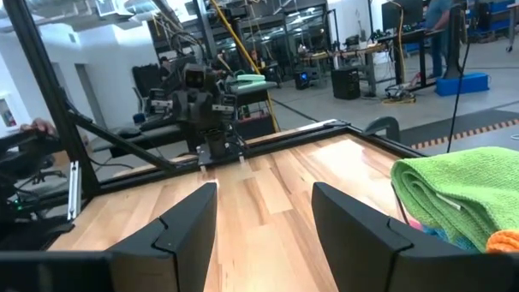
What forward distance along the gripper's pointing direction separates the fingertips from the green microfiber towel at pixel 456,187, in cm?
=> roughly 9.6 cm
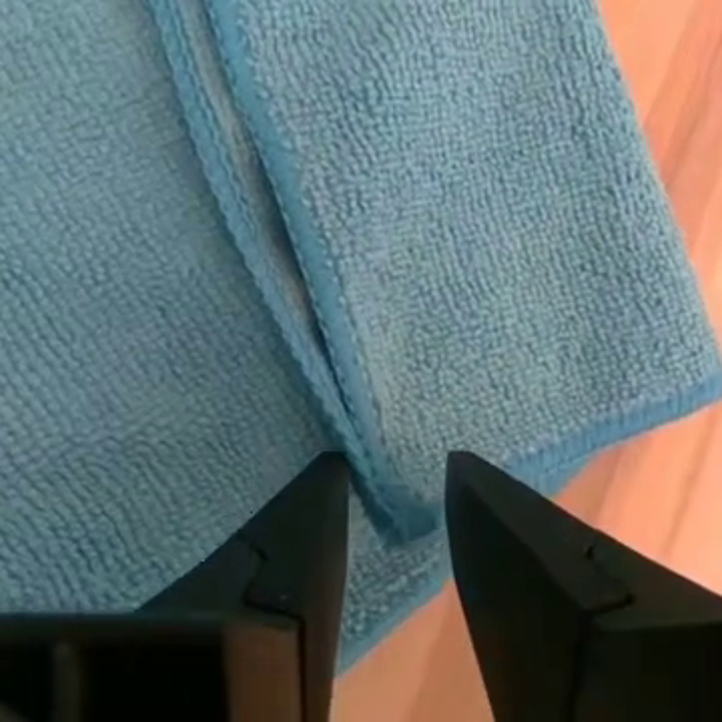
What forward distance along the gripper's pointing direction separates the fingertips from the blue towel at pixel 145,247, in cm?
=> roughly 1.7 cm
